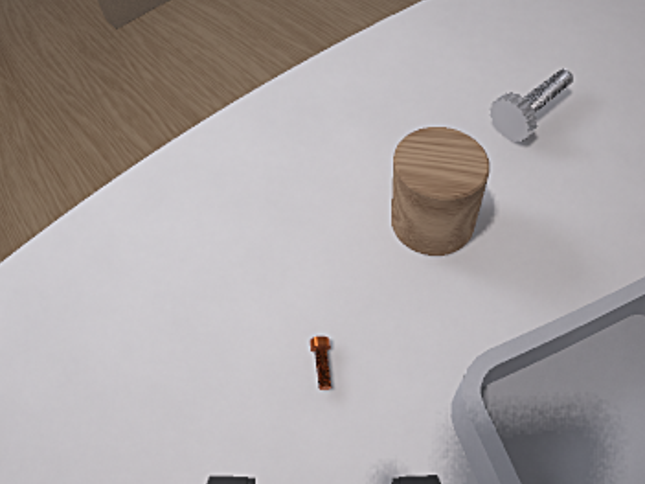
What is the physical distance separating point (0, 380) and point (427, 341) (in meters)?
0.226

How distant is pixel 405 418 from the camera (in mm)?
226

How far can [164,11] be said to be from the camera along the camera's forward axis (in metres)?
1.998

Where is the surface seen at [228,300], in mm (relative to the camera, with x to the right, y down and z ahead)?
(-47, 29, 265)

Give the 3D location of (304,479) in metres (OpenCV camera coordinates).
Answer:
(-0.008, 0.101, 0.215)

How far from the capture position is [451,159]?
24.1cm

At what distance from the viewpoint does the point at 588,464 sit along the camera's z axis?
0.203 m

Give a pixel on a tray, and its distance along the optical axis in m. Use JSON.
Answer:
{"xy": [607, 433], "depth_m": 0.210}

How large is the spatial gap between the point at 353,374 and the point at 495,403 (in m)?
0.066

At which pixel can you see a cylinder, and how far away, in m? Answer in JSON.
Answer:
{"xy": [438, 190], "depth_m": 0.231}

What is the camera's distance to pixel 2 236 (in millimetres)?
1436

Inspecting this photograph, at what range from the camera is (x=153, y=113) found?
1.650m

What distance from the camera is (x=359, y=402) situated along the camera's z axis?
0.232 meters

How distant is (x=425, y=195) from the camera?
0.232 metres

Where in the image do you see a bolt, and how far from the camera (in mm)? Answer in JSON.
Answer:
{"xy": [322, 363], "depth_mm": 236}
